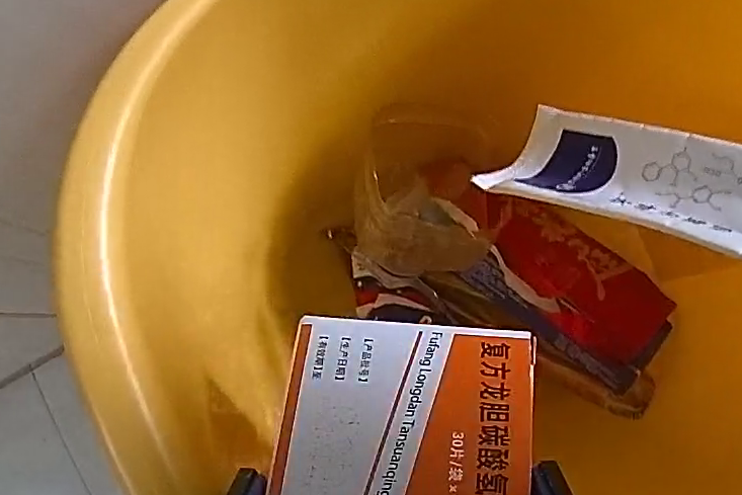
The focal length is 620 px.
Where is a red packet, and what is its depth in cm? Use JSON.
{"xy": [575, 278], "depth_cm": 27.7}
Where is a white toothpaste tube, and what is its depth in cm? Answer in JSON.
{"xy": [737, 208], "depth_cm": 13.5}
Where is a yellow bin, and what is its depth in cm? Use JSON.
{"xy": [160, 228], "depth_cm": 14.1}
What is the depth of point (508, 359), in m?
0.122
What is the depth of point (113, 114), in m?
0.115
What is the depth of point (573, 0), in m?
0.189
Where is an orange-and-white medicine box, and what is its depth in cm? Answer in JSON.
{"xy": [403, 461], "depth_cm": 11.2}
